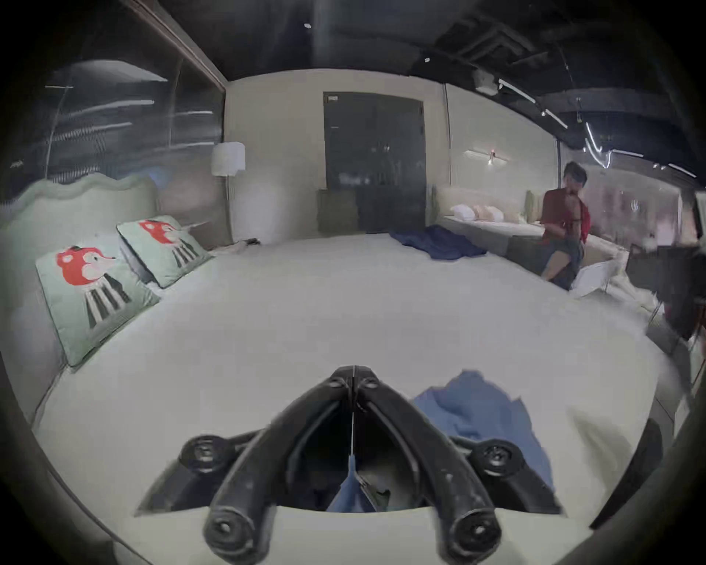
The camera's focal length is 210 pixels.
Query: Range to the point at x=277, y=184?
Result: That's 238.6 centimeters.
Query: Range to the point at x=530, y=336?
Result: That's 31.3 centimeters.
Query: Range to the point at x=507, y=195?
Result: That's 291.5 centimeters.
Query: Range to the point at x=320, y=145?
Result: That's 231.8 centimeters.
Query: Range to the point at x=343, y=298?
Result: That's 50.3 centimeters.
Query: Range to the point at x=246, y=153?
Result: That's 214.7 centimeters.
